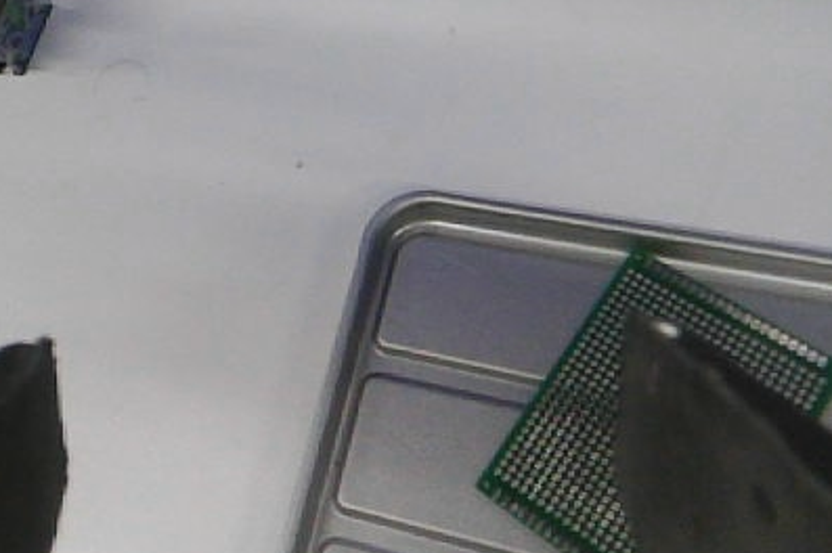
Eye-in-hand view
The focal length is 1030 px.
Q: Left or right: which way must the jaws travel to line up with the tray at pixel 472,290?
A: Right, as far as I can tell.
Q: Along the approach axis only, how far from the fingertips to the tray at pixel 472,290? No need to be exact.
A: Something like 16 cm.
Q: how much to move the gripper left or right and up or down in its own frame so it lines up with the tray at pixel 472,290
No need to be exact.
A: It's 4 cm to the right and 8 cm down in the gripper's frame.
